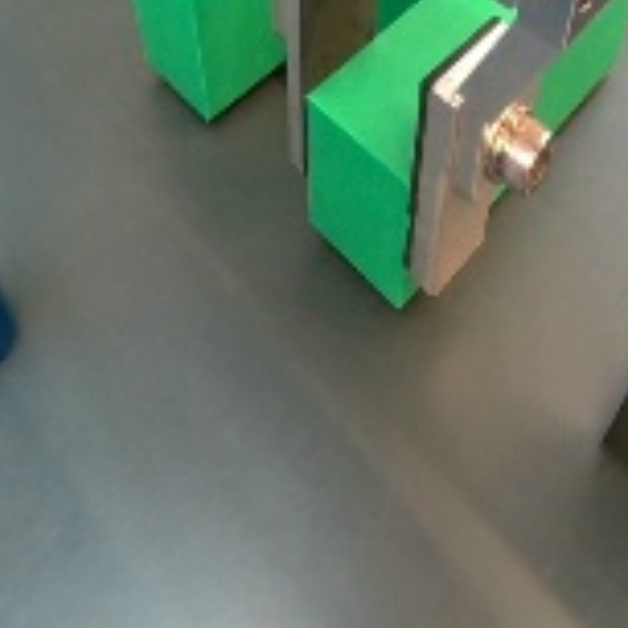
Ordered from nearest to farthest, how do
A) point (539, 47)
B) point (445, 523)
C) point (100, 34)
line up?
1. point (539, 47)
2. point (445, 523)
3. point (100, 34)

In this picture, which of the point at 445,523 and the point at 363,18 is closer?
the point at 445,523

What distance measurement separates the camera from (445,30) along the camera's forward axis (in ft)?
0.535

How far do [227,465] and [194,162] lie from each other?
0.070 meters

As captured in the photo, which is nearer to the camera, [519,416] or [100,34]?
[519,416]

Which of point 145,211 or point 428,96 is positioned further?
point 145,211

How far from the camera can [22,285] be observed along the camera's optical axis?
15.8cm

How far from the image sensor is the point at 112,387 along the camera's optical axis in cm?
14.5

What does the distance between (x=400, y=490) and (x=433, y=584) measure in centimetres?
1.6

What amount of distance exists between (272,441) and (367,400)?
0.072 feet

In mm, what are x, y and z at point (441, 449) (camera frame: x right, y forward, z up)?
(27, 137, -22)

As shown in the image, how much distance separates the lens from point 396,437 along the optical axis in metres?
0.138

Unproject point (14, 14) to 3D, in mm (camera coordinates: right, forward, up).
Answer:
(-96, 209, 72)

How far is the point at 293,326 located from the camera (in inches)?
5.98

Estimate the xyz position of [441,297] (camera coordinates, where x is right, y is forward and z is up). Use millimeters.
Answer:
(31, 155, 3)

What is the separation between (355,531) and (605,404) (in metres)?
0.061

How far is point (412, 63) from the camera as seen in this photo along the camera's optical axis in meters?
0.157

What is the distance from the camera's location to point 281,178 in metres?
0.174

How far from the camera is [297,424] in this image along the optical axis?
14.0 centimetres

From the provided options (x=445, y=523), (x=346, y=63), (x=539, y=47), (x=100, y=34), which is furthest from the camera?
(x=100, y=34)

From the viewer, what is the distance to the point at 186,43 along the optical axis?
18.5cm

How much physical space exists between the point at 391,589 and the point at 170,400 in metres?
0.057

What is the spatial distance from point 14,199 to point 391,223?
10.0 cm
